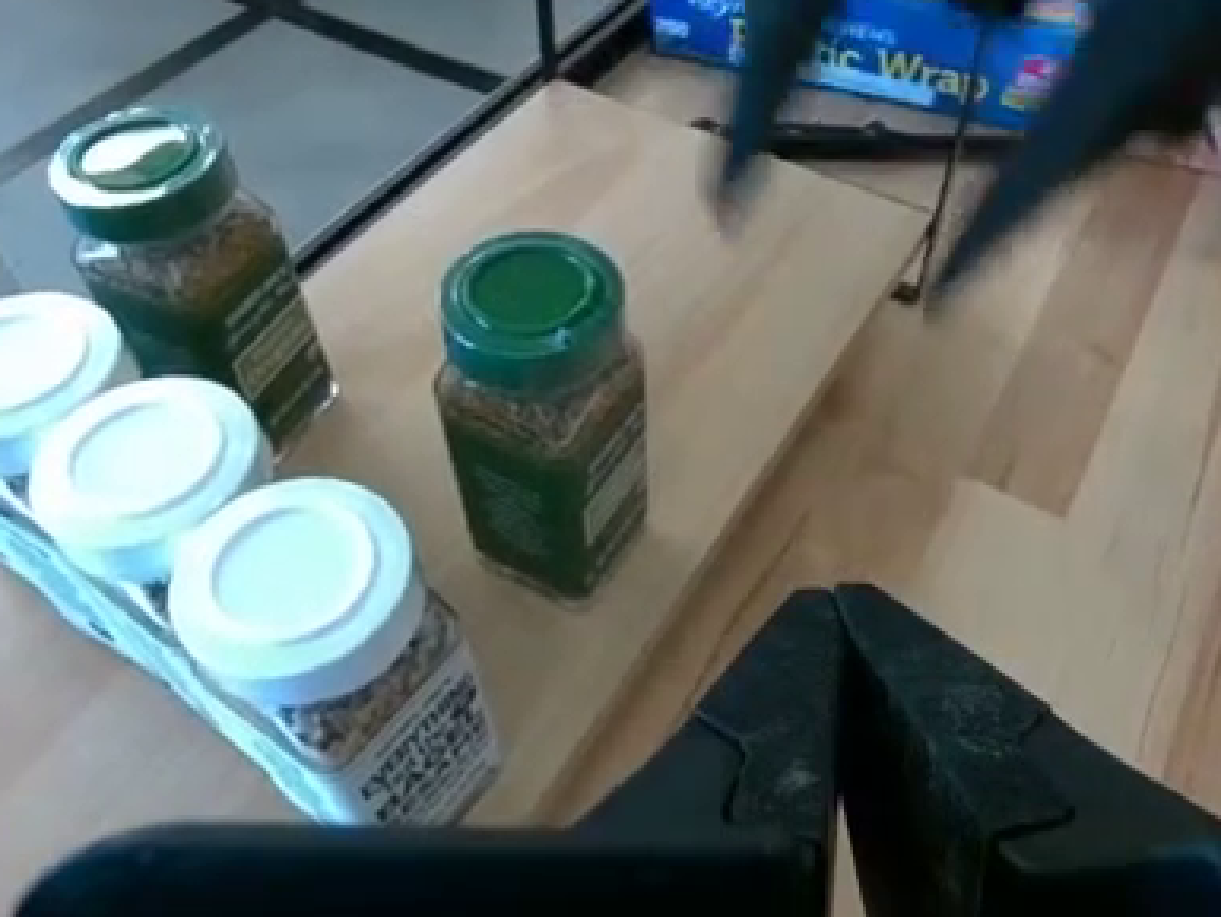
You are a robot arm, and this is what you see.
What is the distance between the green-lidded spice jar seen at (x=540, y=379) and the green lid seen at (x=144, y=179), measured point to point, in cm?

~12.3 cm

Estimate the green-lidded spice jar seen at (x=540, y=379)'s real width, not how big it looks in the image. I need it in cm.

~5.3 cm

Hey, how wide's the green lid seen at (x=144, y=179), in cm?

~4.3 cm

